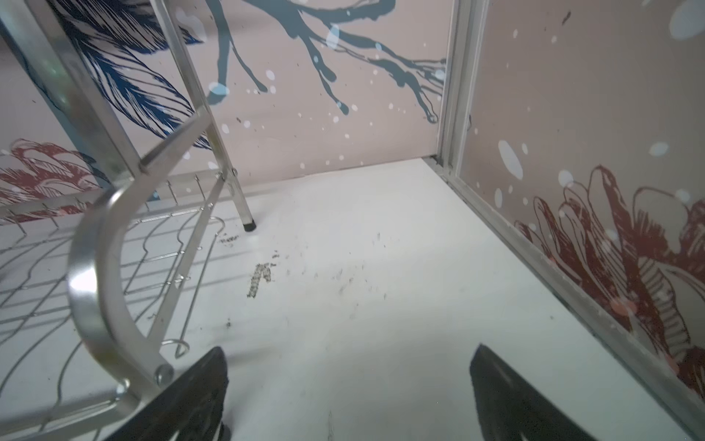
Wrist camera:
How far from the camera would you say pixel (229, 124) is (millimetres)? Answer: 438mm
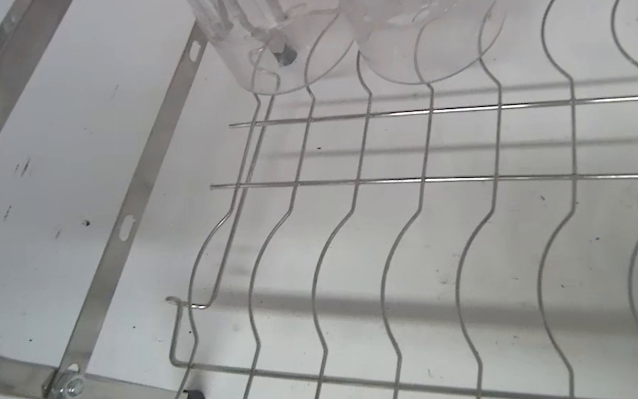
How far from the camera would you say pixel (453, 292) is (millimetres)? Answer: 234mm
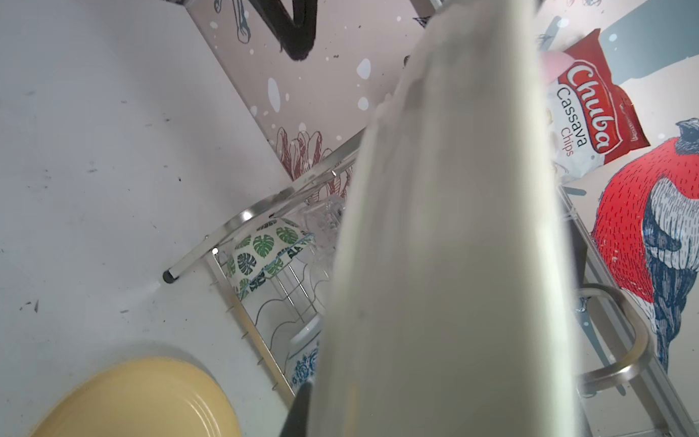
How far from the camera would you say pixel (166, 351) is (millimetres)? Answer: 369mm
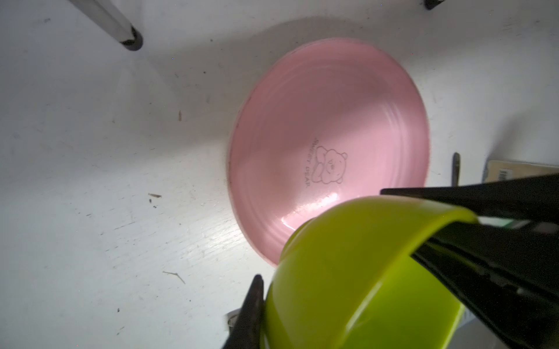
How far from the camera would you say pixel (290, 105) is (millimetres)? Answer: 174mm
